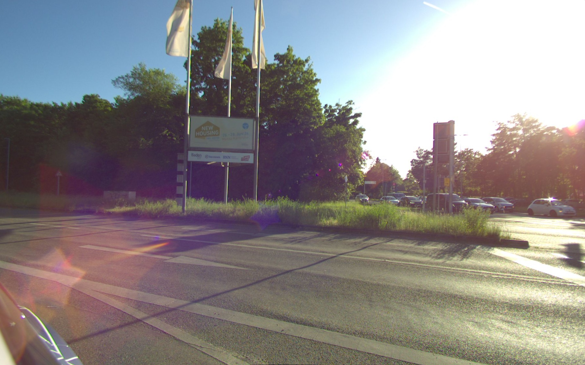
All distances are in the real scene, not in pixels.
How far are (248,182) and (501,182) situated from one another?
7023 centimetres

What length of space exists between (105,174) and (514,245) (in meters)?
43.4

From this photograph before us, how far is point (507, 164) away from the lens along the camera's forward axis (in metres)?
67.8

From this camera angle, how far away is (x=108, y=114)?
46453 mm

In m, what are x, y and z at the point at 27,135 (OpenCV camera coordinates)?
(-43.07, -7.35, 50.25)

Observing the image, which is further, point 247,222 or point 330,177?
point 330,177

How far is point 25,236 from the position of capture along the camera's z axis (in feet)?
28.5

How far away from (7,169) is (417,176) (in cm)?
7829

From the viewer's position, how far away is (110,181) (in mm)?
38611

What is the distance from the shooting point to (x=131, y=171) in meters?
36.5

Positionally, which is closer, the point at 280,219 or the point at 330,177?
the point at 280,219

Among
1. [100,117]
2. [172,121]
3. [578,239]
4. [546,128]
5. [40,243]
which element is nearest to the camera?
[40,243]

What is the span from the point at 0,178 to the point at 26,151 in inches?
248

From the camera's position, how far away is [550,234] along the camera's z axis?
10.7 metres

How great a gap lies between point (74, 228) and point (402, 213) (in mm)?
11558

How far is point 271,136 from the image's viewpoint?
33154 mm

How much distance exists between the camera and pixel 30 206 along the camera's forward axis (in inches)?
719

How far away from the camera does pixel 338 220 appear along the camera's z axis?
11084 mm

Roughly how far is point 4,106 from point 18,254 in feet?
252

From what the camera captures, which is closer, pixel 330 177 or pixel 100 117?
pixel 330 177

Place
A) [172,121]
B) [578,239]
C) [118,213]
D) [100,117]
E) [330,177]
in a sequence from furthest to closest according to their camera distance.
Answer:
[100,117]
[172,121]
[330,177]
[118,213]
[578,239]

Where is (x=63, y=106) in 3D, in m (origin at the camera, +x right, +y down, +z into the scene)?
(-44.26, -14.27, 59.86)

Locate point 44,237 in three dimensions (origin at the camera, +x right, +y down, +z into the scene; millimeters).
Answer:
(-6935, 1564, 8677)
